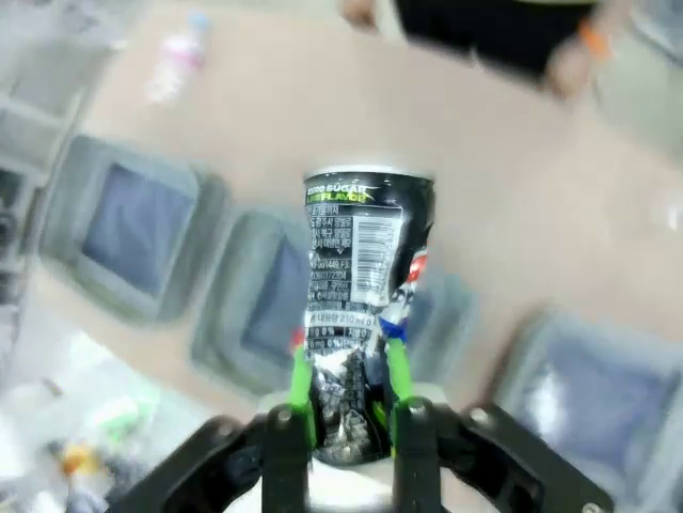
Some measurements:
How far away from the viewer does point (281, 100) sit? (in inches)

19.7 in.

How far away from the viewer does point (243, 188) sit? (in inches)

20.1 in.

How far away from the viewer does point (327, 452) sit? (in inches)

5.2 in.

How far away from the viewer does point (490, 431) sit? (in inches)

3.7 in.

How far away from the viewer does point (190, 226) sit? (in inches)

17.6 in.

